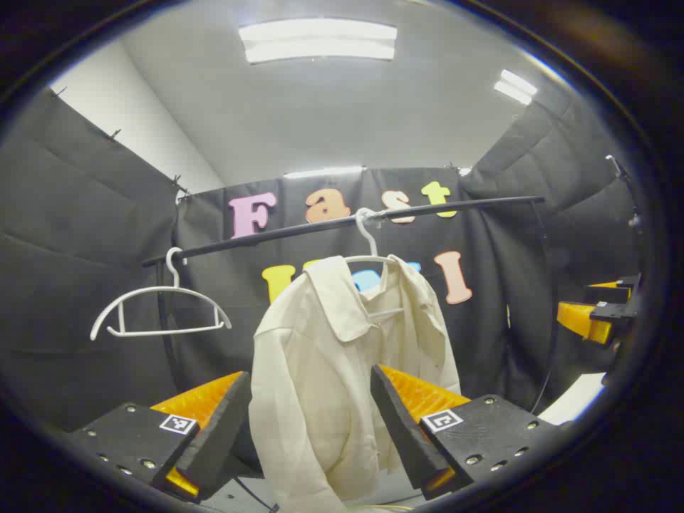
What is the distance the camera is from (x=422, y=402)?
0.300ft

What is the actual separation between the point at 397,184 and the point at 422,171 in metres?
0.203

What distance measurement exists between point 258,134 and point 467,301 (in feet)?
8.011

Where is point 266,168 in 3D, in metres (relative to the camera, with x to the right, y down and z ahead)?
(-0.890, -1.235, 2.482)

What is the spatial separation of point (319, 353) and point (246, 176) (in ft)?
9.413

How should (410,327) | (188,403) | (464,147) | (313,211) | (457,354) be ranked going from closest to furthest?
(188,403)
(410,327)
(457,354)
(313,211)
(464,147)

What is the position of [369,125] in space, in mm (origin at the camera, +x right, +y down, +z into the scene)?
(351, -1578, 2045)

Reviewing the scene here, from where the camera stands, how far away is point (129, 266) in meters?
0.659

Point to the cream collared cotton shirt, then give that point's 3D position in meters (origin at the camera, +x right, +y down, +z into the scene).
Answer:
(343, 370), at (0.006, 0.151, 0.238)

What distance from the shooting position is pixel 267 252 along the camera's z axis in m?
1.065

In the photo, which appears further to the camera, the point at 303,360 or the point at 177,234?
the point at 177,234

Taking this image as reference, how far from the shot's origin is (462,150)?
2.309m

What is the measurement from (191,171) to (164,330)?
6.643ft

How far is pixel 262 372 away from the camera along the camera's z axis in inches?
8.32

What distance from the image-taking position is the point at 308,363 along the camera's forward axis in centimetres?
24.7

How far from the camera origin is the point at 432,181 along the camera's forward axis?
1175 millimetres

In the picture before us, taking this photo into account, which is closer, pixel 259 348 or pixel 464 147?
pixel 259 348

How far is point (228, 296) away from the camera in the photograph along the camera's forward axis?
0.950m

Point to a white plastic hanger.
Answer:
(369,242)
